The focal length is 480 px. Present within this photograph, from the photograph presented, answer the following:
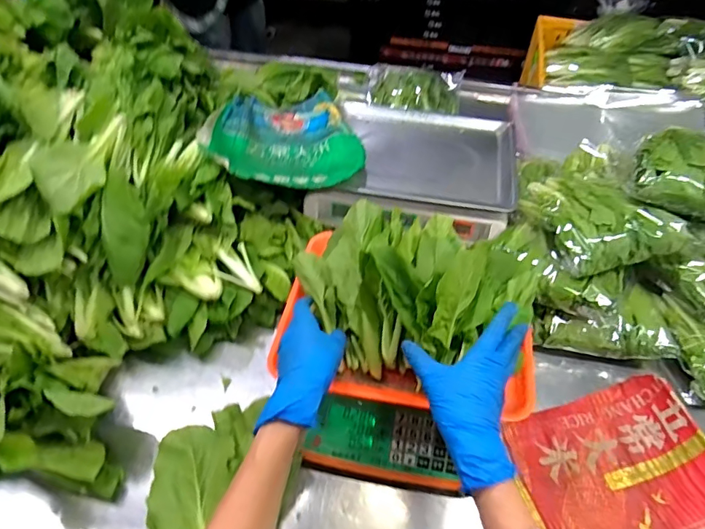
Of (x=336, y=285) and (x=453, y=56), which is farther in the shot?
(x=453, y=56)

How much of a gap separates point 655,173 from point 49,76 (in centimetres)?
84.3

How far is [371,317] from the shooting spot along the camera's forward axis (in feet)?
1.73

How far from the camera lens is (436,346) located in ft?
1.60

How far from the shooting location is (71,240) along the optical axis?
2.013ft

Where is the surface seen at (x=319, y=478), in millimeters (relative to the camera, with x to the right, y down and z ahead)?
(-40, 259, 580)

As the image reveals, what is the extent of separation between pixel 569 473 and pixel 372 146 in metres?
0.58

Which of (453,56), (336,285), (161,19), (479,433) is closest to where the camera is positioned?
(479,433)

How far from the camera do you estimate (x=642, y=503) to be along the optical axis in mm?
551

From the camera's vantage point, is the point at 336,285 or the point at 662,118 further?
the point at 662,118

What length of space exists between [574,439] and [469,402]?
0.27 meters

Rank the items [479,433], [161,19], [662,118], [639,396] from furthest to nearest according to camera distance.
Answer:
[662,118] > [161,19] > [639,396] > [479,433]

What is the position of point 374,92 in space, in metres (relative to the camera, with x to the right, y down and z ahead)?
(0.051, -0.385, 1.069)

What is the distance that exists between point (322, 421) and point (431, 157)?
0.49m

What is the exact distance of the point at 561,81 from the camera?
1200 mm

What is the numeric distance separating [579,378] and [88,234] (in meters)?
0.71

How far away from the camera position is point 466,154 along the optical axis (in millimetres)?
835

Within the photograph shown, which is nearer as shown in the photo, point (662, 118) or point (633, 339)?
point (633, 339)

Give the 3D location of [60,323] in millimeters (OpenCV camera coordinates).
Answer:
(-387, 79, 650)

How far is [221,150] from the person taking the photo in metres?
0.76

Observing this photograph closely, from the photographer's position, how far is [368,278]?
0.52 meters

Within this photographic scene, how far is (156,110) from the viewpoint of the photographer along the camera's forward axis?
2.326ft

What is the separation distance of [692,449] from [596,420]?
106 mm
